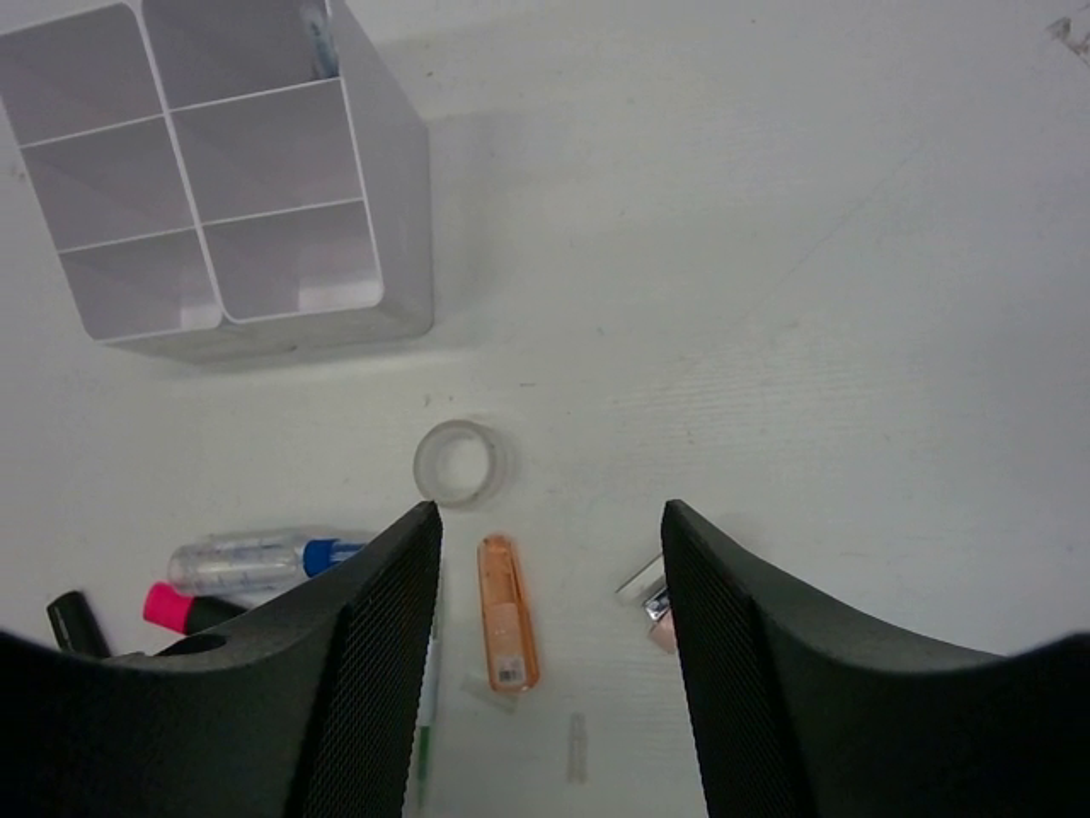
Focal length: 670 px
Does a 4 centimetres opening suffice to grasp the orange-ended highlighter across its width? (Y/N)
Y

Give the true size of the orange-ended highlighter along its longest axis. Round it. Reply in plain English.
The estimated length of the orange-ended highlighter is 9 centimetres.

